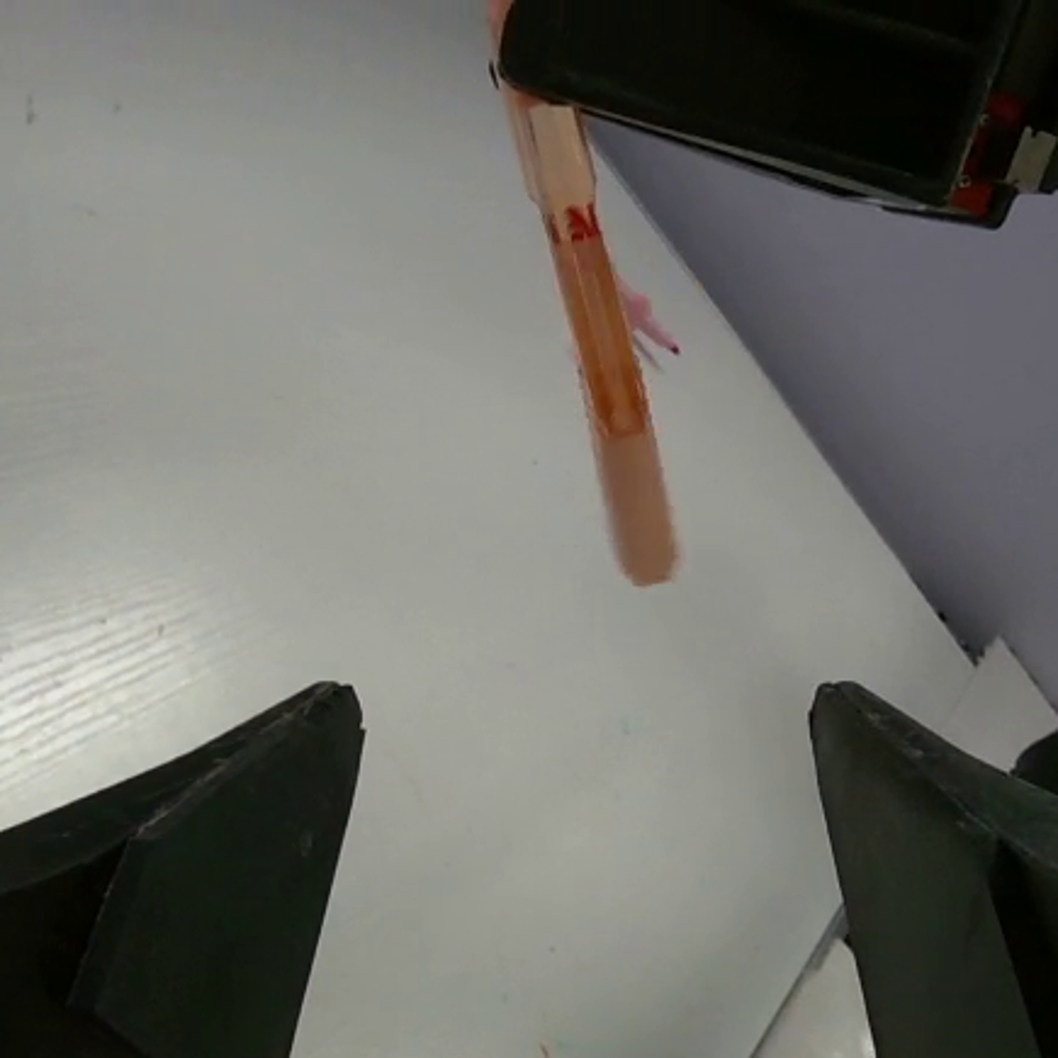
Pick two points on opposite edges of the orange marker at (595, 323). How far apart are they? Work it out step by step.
Actual size ≈ 9.3 cm
Endpoints: (540, 101), (660, 580)
Size in the image = √((660 − 540)² + (580 − 101)²) = 494 px
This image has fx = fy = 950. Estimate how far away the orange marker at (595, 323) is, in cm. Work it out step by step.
Distance = focal length × actual size / size in the image = 950 × 9.3 / 494 = 17.9 cm
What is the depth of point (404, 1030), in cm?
30.9
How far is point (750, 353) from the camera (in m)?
0.81
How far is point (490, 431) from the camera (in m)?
0.49
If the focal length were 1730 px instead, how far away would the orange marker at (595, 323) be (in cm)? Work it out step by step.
Distance = focal length × actual size / size in the image = 1730 × 9.3 / 494 = 32.6 cm
